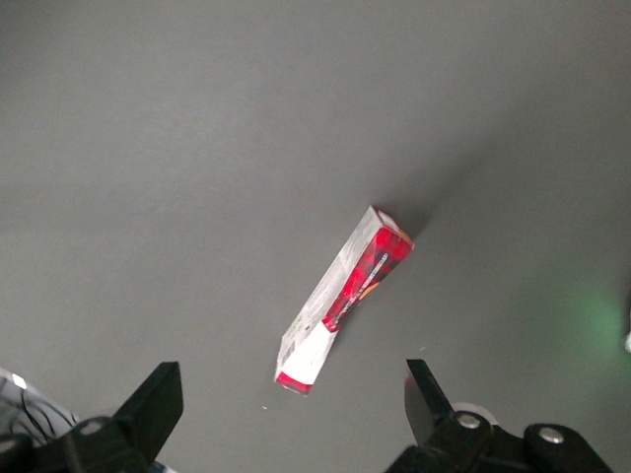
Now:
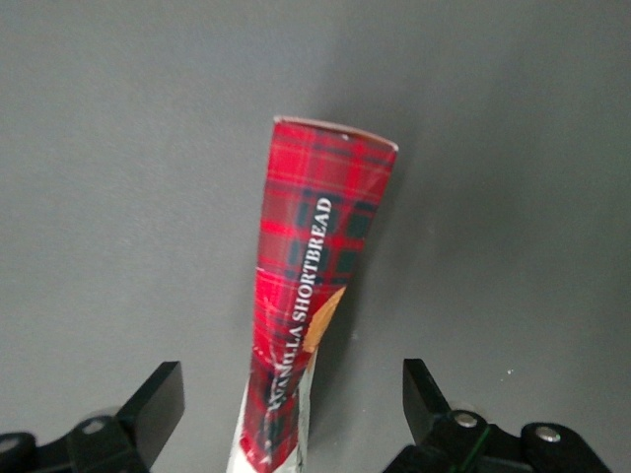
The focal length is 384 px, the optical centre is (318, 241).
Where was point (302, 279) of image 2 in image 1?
[369, 276]
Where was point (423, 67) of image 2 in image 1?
[435, 200]
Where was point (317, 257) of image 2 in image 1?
[376, 272]
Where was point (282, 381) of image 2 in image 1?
[342, 305]
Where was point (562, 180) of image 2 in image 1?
[476, 270]
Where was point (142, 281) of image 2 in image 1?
[273, 242]
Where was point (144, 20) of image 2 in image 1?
[327, 136]
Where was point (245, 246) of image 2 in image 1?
[326, 245]
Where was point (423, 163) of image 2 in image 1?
[419, 239]
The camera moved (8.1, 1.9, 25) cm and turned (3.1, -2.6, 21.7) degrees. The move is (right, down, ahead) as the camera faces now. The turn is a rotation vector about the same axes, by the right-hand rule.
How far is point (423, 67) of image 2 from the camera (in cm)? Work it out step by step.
Match in image 1: (435, 200)
Lens distortion: small
With the camera's turn undone = (435, 200) rotated by (-3.1, 2.6, -21.7) degrees = (433, 176)
Shift in y = 176 - 67 = 109 px
Pixels from centre = 176 - 241 = -65 px
Depth = (focal length * move down - pixels from centre * move ahead) / shift = (384 * 1.9 - (-65) * 25) / 109 = (729.6 - (-1625)) / 109 = 2354.6 / 109 = 21.6 cm
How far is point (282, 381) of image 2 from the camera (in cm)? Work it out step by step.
Match in image 1: (342, 305)
Lens distortion: small
With the camera's turn undone = (342, 305) rotated by (-3.1, 2.6, -21.7) degrees = (386, 309)
Shift in x = 386 - 282 = 104 px
Pixels from centre = 386 - 318 = 68 px
Depth = (focal length * move right - pixels from centre * move ahead) / shift = (384 * 8.1 - 68 * 25) / 104 = (3110.4 - 1700) / 104 = 1410.4 / 104 = 13.6 cm
